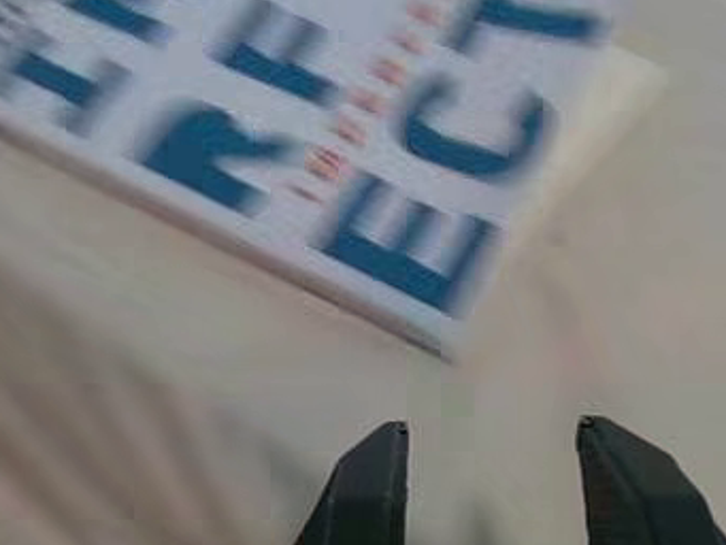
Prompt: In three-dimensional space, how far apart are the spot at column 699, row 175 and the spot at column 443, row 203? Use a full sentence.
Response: The estimated distance from the spot at column 443, row 203 to the spot at column 699, row 175 is 0.094 m.

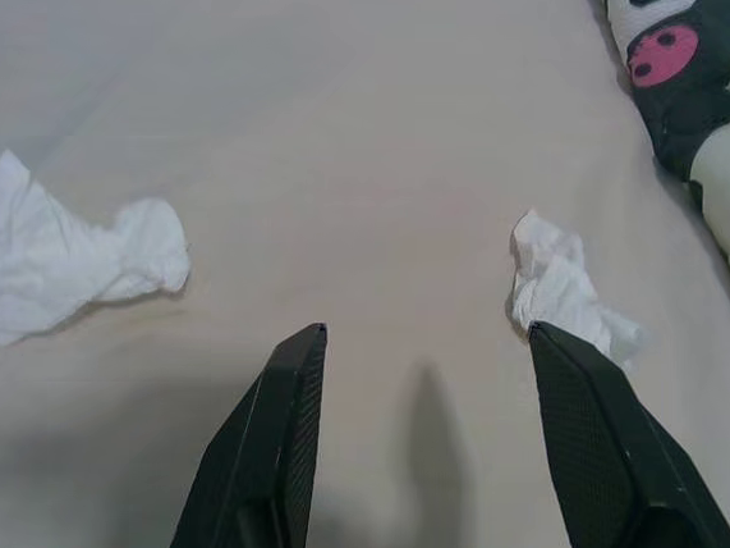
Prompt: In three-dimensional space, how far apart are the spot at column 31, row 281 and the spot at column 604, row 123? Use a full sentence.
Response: The estimated distance from the spot at column 604, row 123 to the spot at column 31, row 281 is 0.265 m.

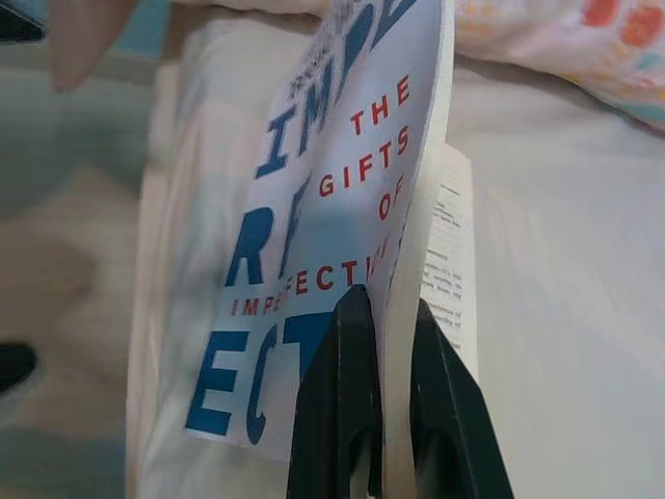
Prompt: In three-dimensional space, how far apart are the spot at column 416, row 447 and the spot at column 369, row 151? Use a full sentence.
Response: The estimated distance from the spot at column 369, row 151 to the spot at column 416, row 447 is 0.087 m.

